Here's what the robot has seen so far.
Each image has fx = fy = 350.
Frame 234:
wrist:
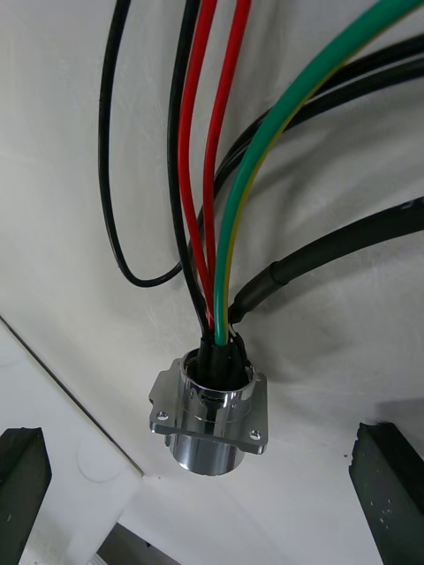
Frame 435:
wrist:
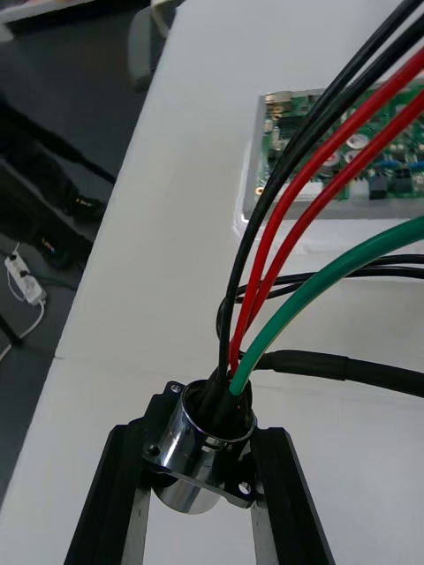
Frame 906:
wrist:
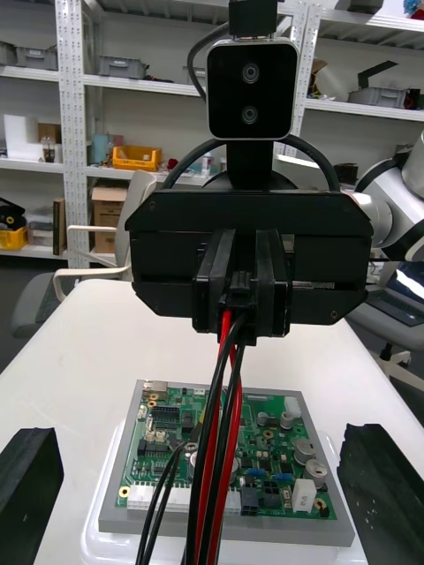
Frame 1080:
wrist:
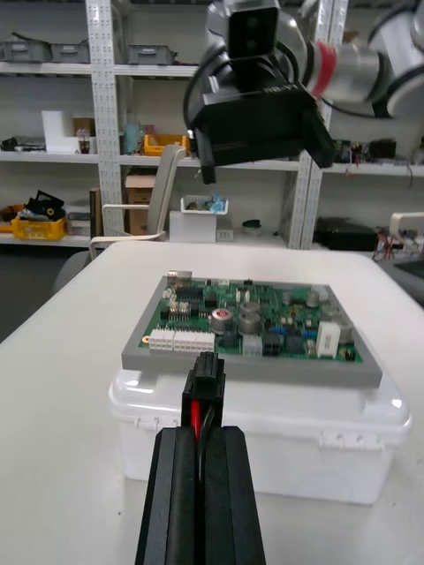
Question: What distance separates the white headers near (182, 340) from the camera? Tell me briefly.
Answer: Somewhere near 27.3 centimeters.

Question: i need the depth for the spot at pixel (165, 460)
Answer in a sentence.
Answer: It's about 9.3 centimeters away.

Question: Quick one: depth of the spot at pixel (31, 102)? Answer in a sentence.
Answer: The depth is 263.7 centimeters.

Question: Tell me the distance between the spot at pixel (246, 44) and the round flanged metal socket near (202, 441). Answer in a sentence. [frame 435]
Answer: I'd say 81.1 centimeters.

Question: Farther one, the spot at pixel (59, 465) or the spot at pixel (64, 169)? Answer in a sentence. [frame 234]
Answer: The spot at pixel (59, 465) is the more distant one.

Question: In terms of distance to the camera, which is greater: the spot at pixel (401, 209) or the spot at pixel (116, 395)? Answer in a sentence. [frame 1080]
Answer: The spot at pixel (401, 209) is further away.

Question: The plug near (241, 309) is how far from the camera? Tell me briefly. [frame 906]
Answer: Looks like 10.4 centimeters.

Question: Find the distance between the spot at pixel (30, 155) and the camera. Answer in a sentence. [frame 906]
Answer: The spot at pixel (30, 155) sits about 238.9 centimeters away.

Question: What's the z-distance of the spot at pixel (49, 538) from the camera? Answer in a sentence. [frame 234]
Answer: It's 27.2 centimeters away.

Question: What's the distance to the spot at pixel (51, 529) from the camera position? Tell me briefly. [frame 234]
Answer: 27.6 centimeters or so.

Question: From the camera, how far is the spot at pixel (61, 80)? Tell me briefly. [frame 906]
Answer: 212.6 centimeters.

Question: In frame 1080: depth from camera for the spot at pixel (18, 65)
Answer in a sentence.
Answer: That's 218.9 centimeters.

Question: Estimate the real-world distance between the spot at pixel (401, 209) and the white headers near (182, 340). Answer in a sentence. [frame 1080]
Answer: It's about 319.0 centimeters.

